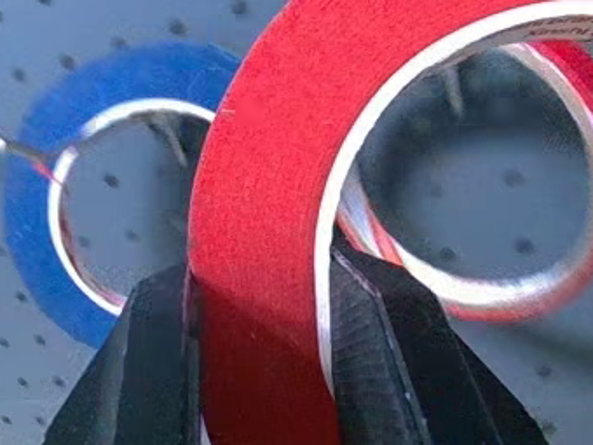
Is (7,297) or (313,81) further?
(7,297)

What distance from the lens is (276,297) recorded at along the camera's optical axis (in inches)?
3.61

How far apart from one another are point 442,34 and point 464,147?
0.429 feet

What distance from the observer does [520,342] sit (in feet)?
0.816

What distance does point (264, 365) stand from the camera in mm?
90

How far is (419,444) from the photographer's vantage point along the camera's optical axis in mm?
65

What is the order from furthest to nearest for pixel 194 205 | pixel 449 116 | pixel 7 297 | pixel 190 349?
1. pixel 7 297
2. pixel 449 116
3. pixel 194 205
4. pixel 190 349

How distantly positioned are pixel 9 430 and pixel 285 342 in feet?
1.040

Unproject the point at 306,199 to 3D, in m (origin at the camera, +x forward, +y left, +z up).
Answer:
(0.094, -0.001, 0.003)

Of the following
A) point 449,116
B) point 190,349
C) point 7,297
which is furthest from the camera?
point 7,297

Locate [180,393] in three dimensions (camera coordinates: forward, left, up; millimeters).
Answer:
(66, 11, -17)

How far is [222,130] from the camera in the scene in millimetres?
96

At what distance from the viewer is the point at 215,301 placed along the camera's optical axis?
0.299 feet

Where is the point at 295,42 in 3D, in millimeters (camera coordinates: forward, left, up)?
(96, 0, 25)

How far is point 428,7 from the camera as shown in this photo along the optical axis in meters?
0.095

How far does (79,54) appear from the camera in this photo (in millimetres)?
244

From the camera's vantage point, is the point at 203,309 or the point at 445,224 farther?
the point at 445,224

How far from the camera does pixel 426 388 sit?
6.9 cm

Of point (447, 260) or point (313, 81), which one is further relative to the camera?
point (447, 260)

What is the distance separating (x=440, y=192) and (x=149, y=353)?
0.172 m

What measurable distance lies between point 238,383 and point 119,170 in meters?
0.184

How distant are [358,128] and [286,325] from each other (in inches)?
1.12
